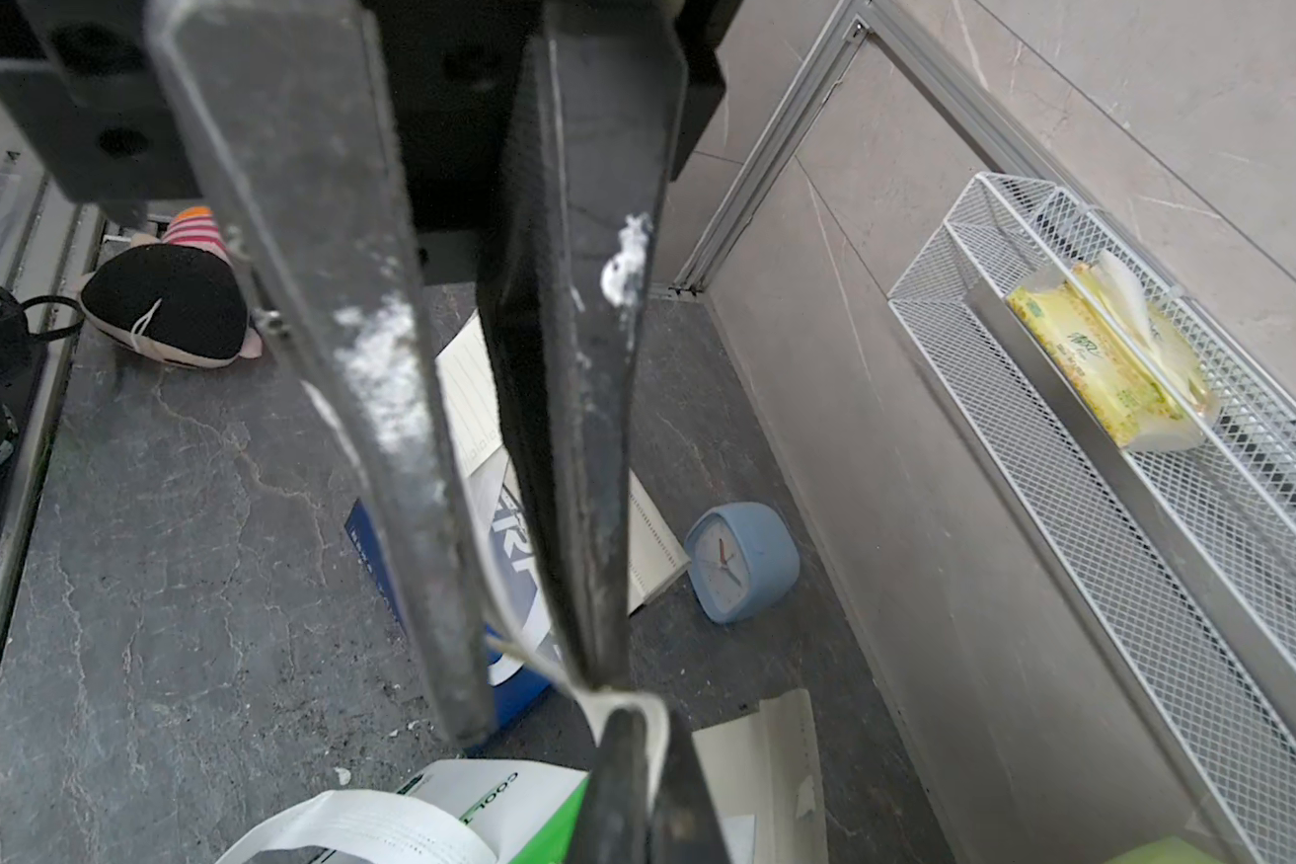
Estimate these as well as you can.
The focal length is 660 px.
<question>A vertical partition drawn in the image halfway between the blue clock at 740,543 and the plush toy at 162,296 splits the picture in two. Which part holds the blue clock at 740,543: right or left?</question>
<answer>right</answer>
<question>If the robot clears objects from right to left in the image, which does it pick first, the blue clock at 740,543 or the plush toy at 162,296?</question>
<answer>the blue clock</answer>
